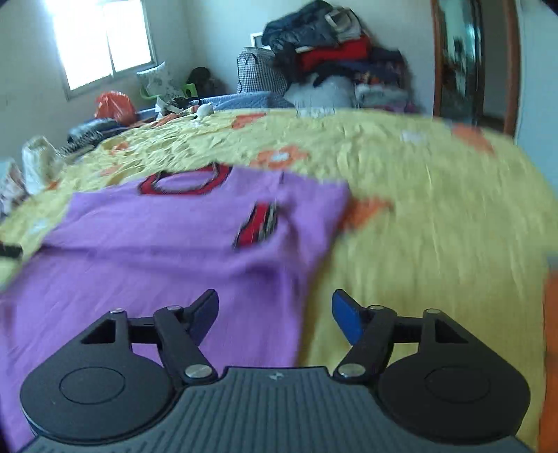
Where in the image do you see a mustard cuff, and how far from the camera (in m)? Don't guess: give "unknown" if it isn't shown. unknown
Determine whether the point at x=340, y=172 is positioned farther from the camera than the point at x=256, y=31. no
Identify whichever of the point at x=318, y=220 and the point at x=140, y=309 lies farther from the camera. Tell me briefly. The point at x=318, y=220 is more distant.
How much is the distance from the point at x=224, y=396 to the yellow flowered bedspread at pixel x=419, y=195? Tell me briefly. Don't guess: give "unknown" if it isn't shown. They're about 0.319 metres apart.
Can you see the small purple sweater? yes
